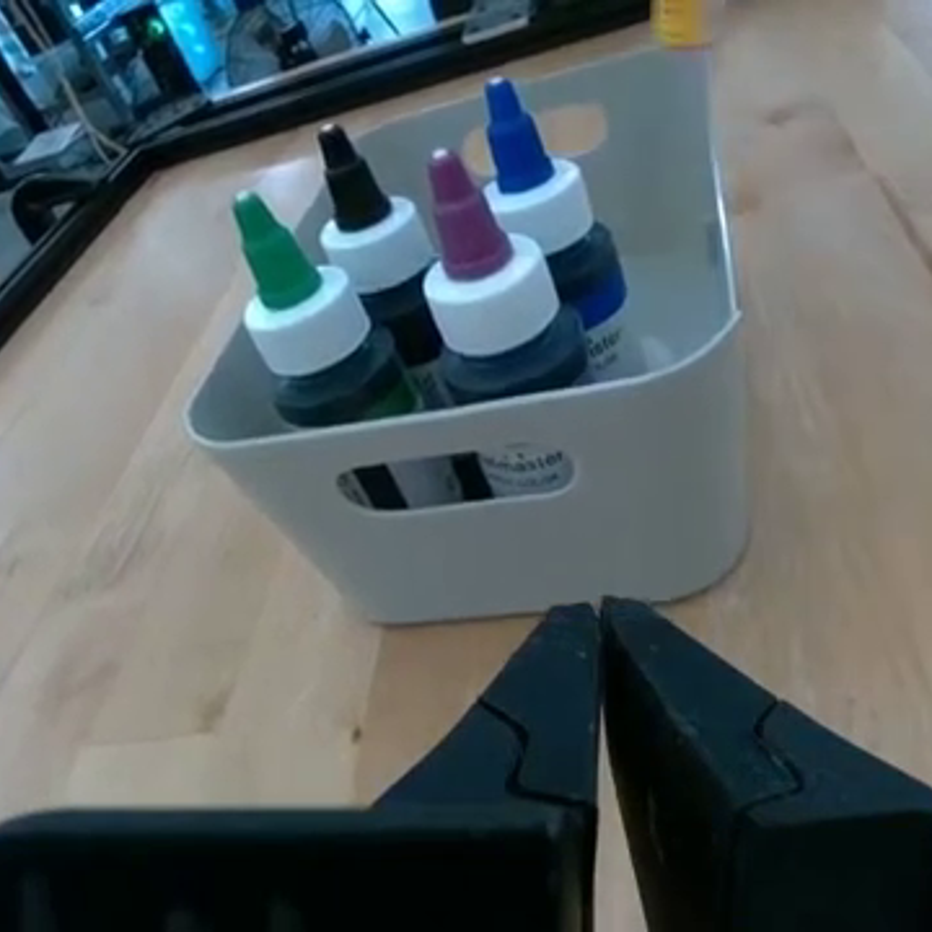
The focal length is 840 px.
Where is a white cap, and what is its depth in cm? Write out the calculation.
Pixel: (306, 335)
Opposite edges: (259, 349), (359, 299)
Size in pixels = sqrt((359 - 259)^2 + (349 - 299)^2) = 112 px
Real size ≈ 2.6 cm
Depth = focal length * real size / size in pixels = 840 * 2.6 / 112 = 19.5 cm
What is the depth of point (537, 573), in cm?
22.6
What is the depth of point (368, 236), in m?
0.218
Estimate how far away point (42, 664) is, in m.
0.291
